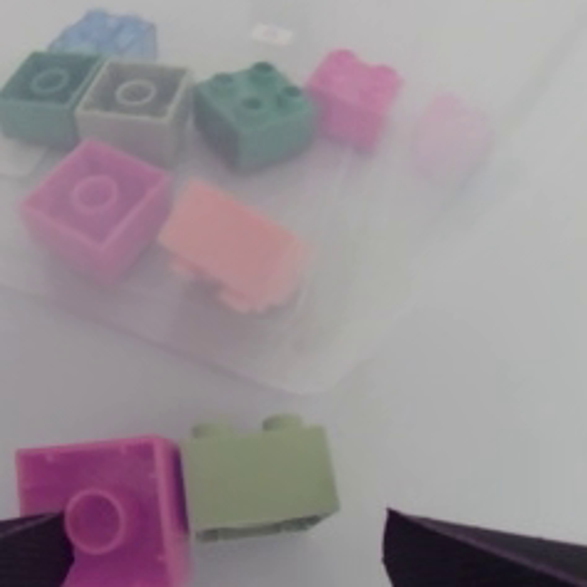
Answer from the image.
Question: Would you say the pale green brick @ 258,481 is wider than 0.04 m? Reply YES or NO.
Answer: NO

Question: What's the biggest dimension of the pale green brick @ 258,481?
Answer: 0.027 m.

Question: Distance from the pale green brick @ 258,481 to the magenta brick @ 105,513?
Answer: My estimate is 0.030 m.

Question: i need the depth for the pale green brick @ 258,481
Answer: That's 0.099 m.

